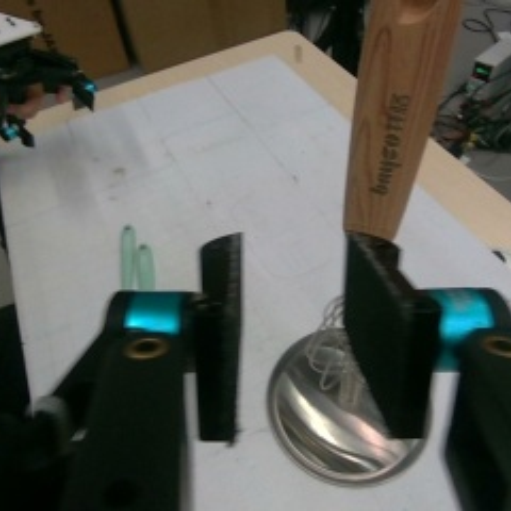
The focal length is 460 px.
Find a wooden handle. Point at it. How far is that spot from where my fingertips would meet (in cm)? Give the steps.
Where the fingertips would meet: pixel (283, 281), depth ~ 11.2 cm
Wooden handle: pixel (407, 41), depth ~ 11.0 cm
Ahead = object depth - fingertip depth = 11.0 - 11.2 = -0.2 cm
Right of the fingertips ~ 3.0 cm
Down from the fingertips ~ -5.7 cm
Distance = sqrt(ahead**2 + right**2 + down**2) = sqrt((-0.2)**2 + 3.0**2 + (-5.7)**2) = 6.4 cm
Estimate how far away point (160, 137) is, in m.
0.71
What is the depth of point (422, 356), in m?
0.07
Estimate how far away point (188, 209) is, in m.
0.60
